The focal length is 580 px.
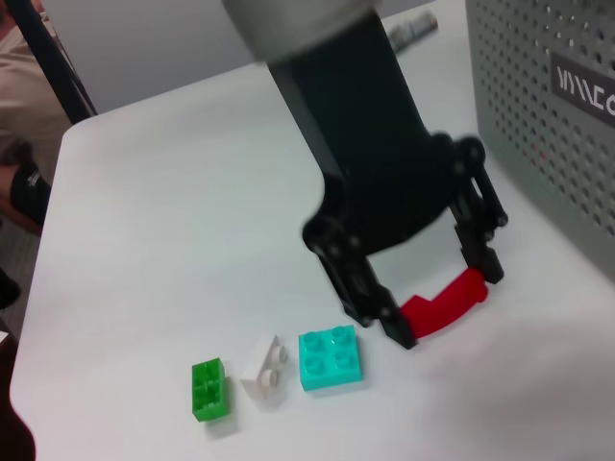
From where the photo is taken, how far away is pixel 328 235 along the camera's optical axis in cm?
22.5

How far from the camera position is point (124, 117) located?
0.648m

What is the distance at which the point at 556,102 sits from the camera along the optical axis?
0.298m

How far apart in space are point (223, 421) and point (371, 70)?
200mm

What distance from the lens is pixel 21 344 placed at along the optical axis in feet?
1.296

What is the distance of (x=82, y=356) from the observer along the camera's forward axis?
37.1 centimetres

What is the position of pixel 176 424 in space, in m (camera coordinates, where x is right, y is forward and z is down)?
(-0.073, 0.313, 0.102)

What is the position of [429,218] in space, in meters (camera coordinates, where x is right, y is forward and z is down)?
(0.046, 0.233, -0.006)

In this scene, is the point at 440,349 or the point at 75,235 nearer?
the point at 440,349

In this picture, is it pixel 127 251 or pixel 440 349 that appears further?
pixel 127 251

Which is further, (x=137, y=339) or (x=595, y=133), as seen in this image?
(x=137, y=339)

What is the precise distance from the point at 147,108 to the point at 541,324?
0.499 meters

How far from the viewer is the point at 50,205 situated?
0.537 meters

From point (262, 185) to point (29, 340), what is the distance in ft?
0.663

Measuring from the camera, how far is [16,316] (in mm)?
1756

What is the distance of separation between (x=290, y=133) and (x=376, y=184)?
0.322m

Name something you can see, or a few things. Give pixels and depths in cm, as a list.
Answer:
- red block [444,300]: 29.4 cm

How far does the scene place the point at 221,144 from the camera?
1.789ft
